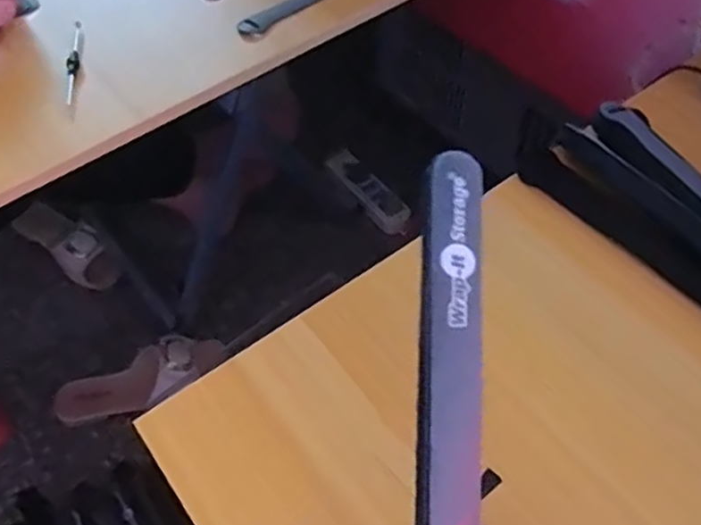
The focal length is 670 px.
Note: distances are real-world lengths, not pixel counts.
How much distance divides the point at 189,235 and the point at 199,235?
1.5cm

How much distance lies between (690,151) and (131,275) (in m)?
0.814

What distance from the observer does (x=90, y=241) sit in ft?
3.539

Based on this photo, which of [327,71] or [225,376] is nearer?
[225,376]

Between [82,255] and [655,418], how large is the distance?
90.1cm

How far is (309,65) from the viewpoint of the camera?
1126mm

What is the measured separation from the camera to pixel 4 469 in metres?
0.947

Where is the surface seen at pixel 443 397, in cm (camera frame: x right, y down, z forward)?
(3.2, 4.7, 23.4)

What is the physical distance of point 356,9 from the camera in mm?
638

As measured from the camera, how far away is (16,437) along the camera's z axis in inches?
38.02

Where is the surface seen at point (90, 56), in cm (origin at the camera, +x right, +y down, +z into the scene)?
(-23.0, -18.2, 58.4)

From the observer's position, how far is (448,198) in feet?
0.837

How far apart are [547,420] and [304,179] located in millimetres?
891

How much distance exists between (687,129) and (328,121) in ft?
2.349

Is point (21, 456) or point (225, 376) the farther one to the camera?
point (21, 456)

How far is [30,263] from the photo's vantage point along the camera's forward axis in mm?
1061

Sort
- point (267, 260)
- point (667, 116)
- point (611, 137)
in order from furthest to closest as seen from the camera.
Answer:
1. point (267, 260)
2. point (667, 116)
3. point (611, 137)

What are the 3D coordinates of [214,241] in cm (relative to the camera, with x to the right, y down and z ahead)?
(-22.9, -3.6, 113.0)

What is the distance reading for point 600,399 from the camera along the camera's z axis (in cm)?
43.0

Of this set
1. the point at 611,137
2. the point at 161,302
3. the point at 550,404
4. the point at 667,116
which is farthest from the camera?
the point at 161,302

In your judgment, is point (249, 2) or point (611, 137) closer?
point (611, 137)

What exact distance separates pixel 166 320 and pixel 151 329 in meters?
0.027

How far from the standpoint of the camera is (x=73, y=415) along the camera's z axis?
0.950 meters
